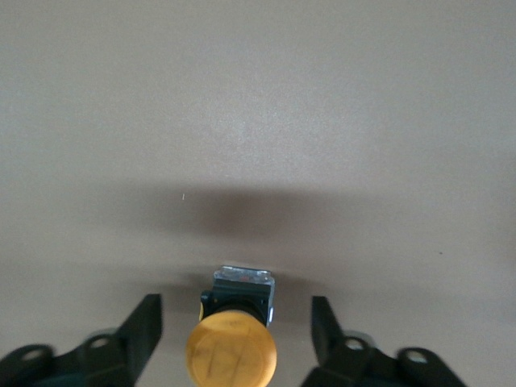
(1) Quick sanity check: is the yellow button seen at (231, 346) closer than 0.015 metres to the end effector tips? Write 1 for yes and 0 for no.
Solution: 0
